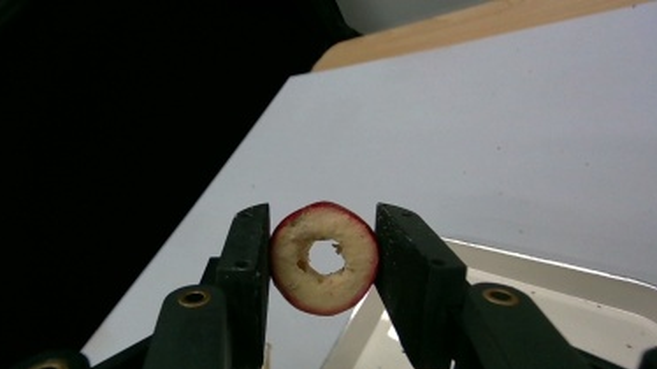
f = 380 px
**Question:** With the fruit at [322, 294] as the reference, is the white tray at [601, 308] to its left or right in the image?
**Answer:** Right.

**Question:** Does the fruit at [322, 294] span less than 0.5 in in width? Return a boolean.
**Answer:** False

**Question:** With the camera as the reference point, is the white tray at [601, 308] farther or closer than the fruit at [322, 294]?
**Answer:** Farther.

